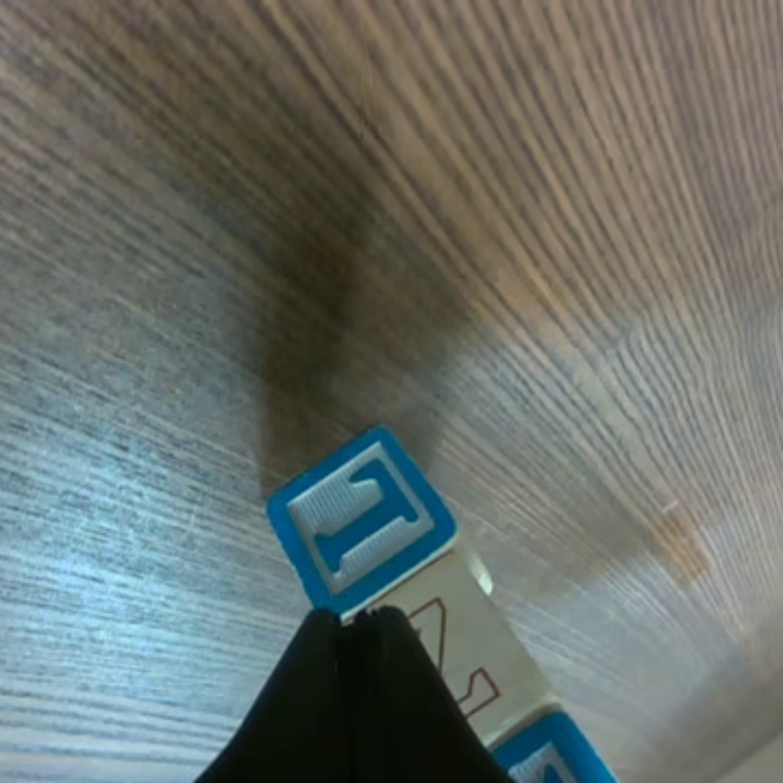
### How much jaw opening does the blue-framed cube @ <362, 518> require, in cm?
2.8 cm wide.

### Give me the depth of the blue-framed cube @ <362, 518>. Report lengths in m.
0.130 m.

